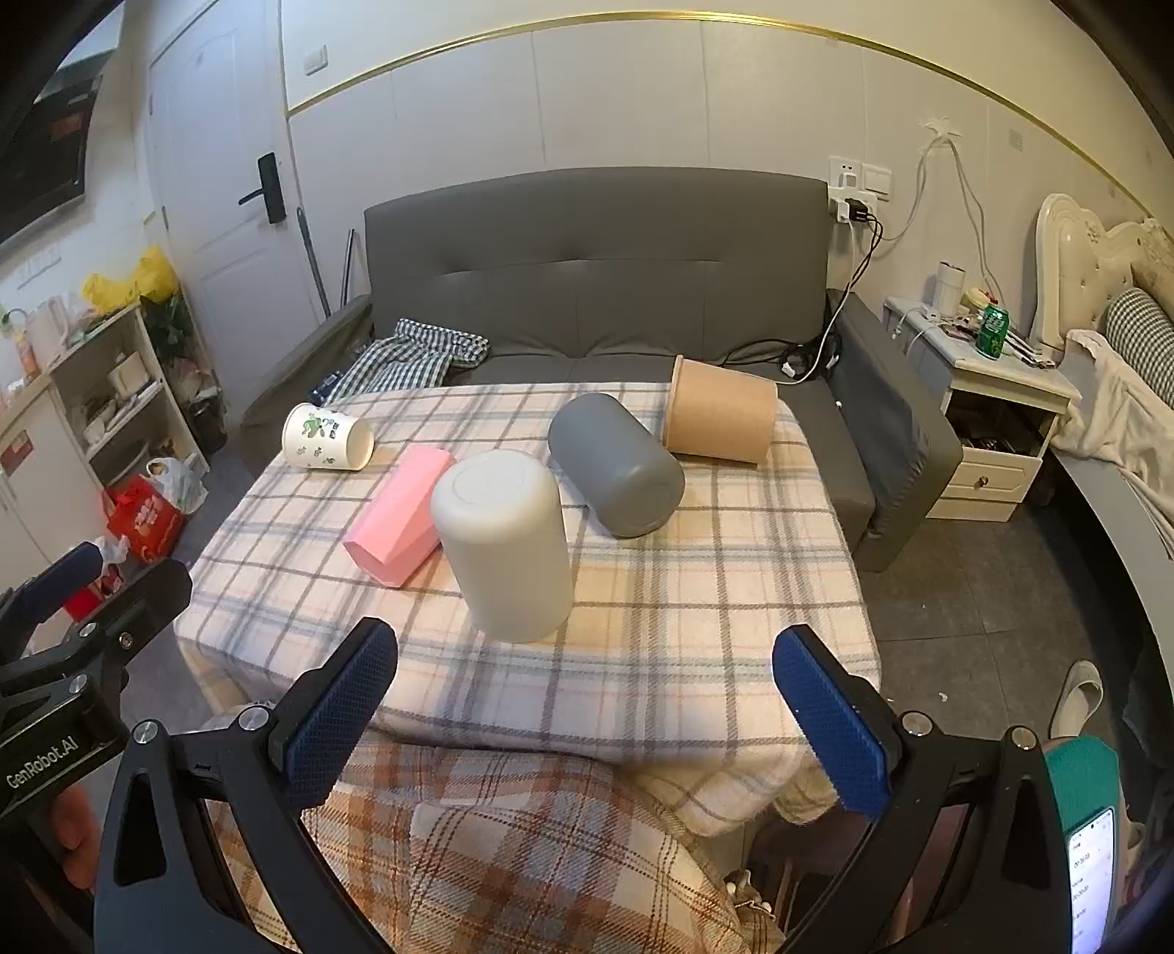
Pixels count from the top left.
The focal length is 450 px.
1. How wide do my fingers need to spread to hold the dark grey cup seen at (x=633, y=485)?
2.6 inches.
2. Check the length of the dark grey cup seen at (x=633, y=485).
4.6 inches.
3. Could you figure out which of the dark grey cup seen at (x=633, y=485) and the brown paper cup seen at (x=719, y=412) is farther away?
The brown paper cup.
